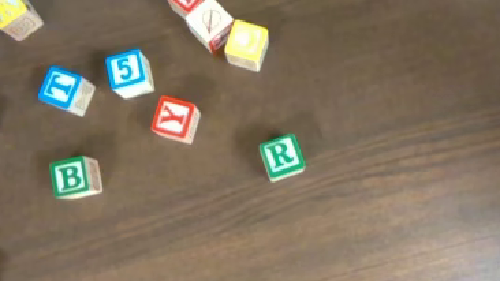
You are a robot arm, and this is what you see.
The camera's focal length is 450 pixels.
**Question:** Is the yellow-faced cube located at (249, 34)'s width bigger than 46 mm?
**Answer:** no

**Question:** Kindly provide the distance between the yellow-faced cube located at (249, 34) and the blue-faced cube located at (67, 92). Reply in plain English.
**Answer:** Straight line: 161 mm.

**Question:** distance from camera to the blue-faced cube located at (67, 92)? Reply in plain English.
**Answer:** The camera is 374 mm from the blue-faced cube located at (67, 92).

